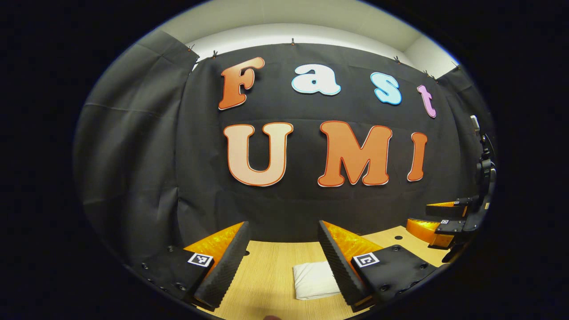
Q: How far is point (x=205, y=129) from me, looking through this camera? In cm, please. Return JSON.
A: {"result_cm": 52.6}
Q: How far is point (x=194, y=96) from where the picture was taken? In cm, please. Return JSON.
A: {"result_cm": 51.3}
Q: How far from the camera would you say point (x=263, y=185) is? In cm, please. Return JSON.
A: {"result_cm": 52.1}
